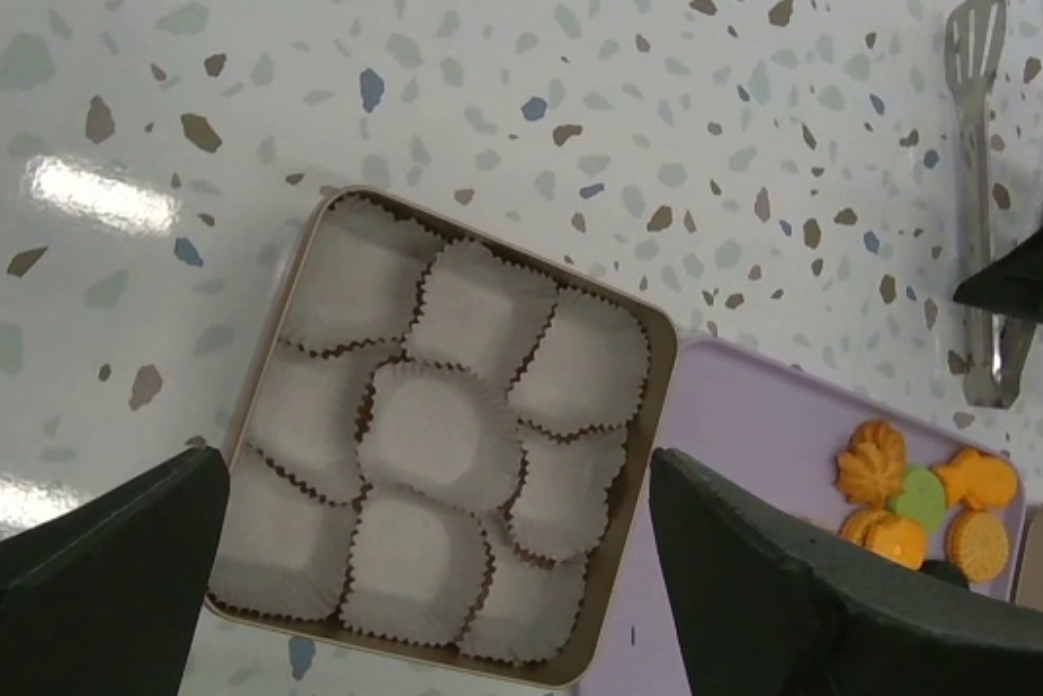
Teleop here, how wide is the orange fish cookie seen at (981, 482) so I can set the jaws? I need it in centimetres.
3.9 centimetres
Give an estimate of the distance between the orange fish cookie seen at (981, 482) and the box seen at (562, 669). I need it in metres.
0.326 metres
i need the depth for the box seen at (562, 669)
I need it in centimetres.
35.7 centimetres
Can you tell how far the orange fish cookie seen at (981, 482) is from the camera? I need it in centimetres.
49.3 centimetres
